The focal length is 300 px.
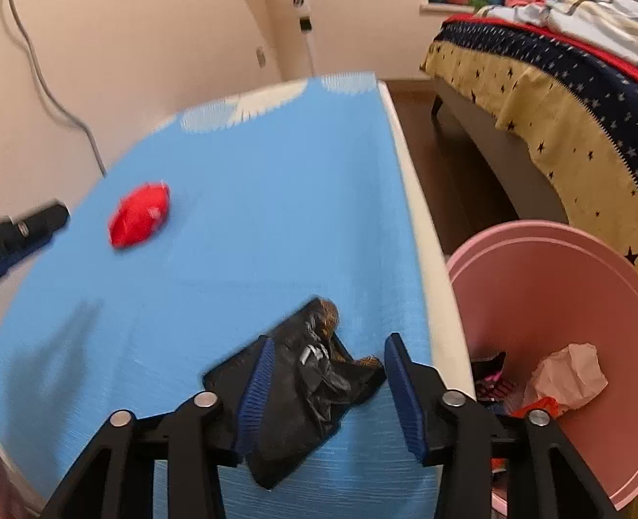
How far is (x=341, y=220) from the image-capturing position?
20.4cm

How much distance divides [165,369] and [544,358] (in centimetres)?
38.9

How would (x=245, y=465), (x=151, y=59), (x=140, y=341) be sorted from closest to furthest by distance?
(x=245, y=465) → (x=140, y=341) → (x=151, y=59)

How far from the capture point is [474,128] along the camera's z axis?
0.626 meters

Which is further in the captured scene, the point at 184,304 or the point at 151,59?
the point at 151,59

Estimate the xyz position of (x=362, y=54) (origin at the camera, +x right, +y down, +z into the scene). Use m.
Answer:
(0.205, -1.023, 1.226)

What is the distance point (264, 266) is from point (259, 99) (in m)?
0.419

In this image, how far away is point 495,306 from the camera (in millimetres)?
274

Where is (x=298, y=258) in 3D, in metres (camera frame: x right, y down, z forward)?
(-0.013, -0.001, 0.189)

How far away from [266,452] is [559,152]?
44.5 centimetres

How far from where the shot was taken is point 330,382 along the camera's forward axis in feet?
0.402

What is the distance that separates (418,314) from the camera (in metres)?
0.139

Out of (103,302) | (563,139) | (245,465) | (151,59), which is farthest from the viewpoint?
(151,59)

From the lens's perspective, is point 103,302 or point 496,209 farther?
point 496,209

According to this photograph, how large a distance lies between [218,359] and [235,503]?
3.05 inches

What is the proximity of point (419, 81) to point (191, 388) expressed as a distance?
63.75 inches

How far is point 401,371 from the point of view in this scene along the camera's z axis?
90 mm

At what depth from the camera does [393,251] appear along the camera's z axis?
0.169 meters

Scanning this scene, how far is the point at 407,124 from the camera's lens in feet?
3.552

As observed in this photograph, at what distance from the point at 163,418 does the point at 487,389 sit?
363 millimetres

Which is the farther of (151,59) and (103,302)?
(151,59)

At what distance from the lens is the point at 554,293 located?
0.779ft

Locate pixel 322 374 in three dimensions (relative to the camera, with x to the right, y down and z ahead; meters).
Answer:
(0.002, 0.050, 0.125)
